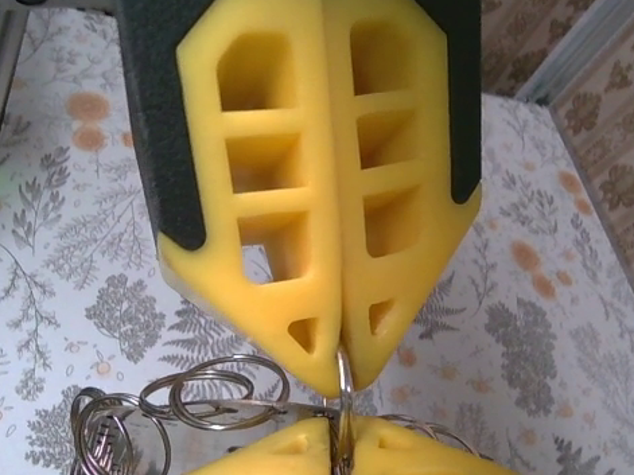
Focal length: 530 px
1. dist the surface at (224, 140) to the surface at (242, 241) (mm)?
20
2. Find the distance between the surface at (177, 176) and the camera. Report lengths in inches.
2.9
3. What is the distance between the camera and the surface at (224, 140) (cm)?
7.4
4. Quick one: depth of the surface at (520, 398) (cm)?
49.9
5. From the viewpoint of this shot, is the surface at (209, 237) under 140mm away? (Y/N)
Y
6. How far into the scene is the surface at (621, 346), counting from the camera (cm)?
58.2
